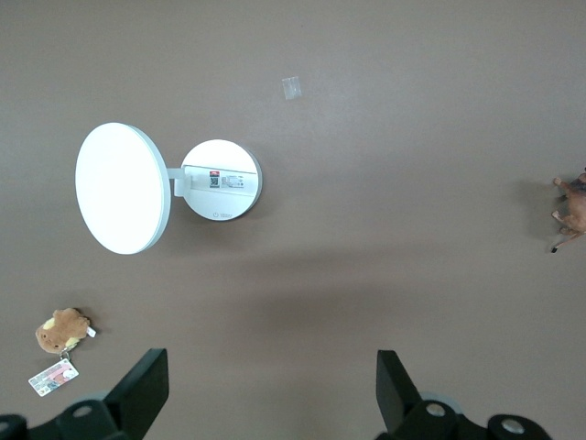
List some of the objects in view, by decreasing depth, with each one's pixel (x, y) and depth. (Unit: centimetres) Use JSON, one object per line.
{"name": "brown plush keychain", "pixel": [59, 335], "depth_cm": 56.7}
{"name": "clear tape piece", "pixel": [291, 85], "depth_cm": 52.1}
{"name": "white round mirror", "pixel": [123, 185], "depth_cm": 31.0}

